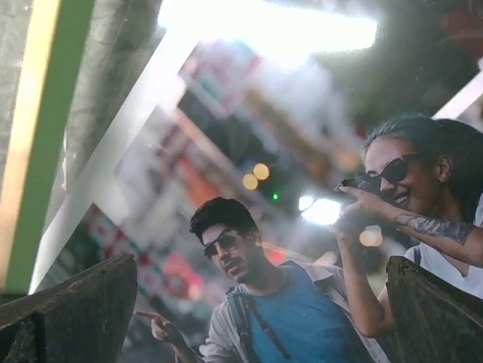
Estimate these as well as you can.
Prompt: fingers to the green strip at pixel 24,228 how far
(in inches) No need to be exact.
Response: 7 in

